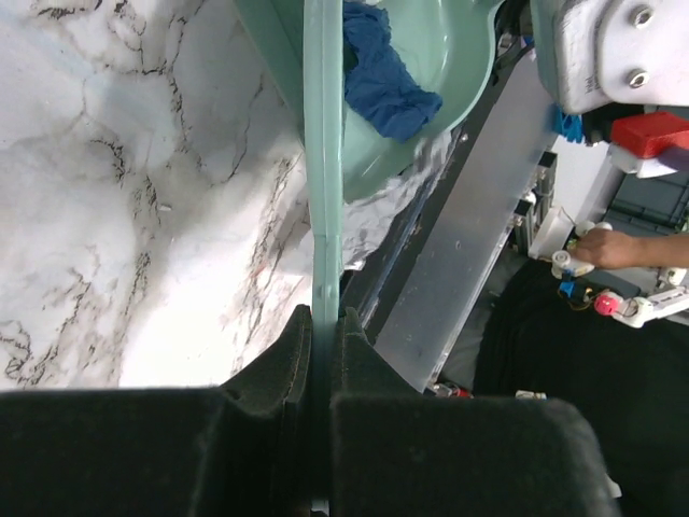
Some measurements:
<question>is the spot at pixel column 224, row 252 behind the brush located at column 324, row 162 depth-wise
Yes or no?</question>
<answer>Yes</answer>
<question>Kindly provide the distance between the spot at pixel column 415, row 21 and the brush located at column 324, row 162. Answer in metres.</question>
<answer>0.183 metres</answer>
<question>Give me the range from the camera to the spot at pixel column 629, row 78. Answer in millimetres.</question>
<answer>130 millimetres</answer>
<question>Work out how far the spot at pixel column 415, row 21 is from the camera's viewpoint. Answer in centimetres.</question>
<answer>24.7 centimetres</answer>
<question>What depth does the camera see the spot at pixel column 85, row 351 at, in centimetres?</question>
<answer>18.6 centimetres</answer>
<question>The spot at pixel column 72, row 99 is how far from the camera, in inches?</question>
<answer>5.6 inches</answer>
